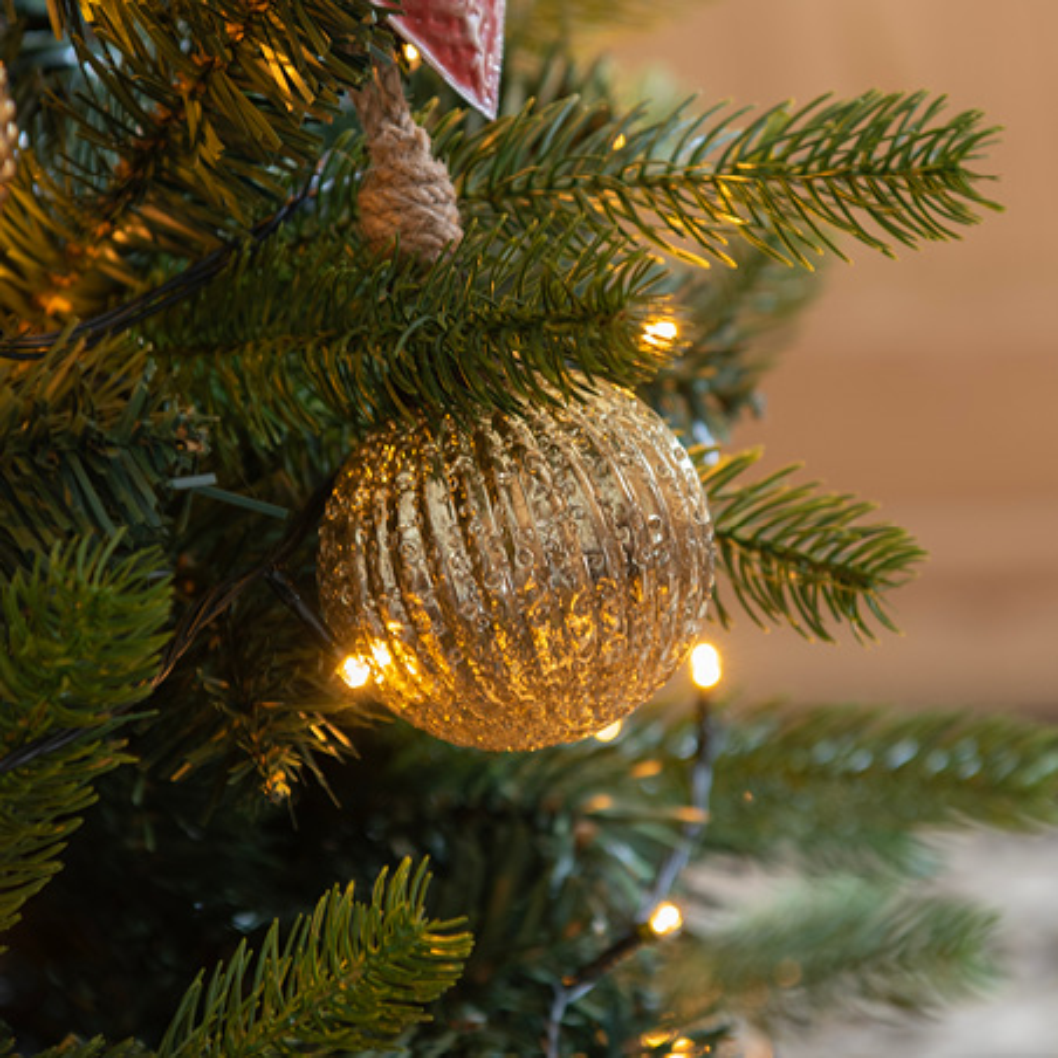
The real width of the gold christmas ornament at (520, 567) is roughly 80mm.
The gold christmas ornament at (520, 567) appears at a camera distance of 396mm.
